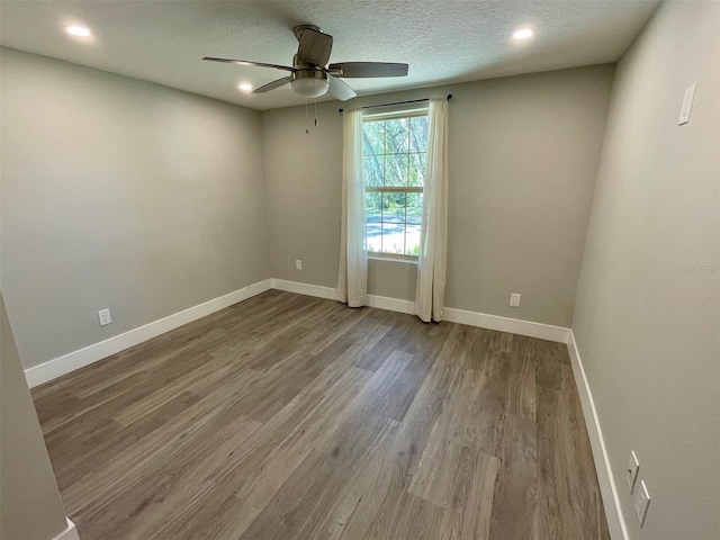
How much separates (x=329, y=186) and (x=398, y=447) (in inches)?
114

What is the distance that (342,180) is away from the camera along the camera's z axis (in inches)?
142

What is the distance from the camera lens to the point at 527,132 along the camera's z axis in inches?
108

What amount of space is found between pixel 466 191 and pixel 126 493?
3.21 metres

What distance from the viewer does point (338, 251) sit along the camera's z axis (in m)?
3.91

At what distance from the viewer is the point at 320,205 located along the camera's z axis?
3885 millimetres

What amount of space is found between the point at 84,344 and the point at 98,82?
6.83 ft

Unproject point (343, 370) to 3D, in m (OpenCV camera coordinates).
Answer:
(-0.13, 0.80, 2.50)

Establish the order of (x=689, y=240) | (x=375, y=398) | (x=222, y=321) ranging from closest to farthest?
1. (x=689, y=240)
2. (x=375, y=398)
3. (x=222, y=321)

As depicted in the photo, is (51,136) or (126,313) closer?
(51,136)

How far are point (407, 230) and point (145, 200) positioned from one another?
2.58 m

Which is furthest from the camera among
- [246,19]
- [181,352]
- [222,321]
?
[222,321]

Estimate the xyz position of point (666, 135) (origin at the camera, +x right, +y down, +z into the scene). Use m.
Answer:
(1.27, -0.56, 1.31)

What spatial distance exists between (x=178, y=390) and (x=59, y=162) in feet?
6.17

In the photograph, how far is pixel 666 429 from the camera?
1013 millimetres

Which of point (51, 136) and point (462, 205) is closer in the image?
point (51, 136)

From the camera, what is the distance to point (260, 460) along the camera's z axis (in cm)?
167

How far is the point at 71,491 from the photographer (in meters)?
1.51

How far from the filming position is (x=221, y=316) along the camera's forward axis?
3549mm

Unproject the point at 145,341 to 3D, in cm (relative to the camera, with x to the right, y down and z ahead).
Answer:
(-202, 67, 298)

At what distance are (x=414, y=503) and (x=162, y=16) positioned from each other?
2.76 metres

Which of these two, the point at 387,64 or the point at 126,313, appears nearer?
the point at 387,64

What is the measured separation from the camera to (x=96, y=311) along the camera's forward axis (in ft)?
8.61
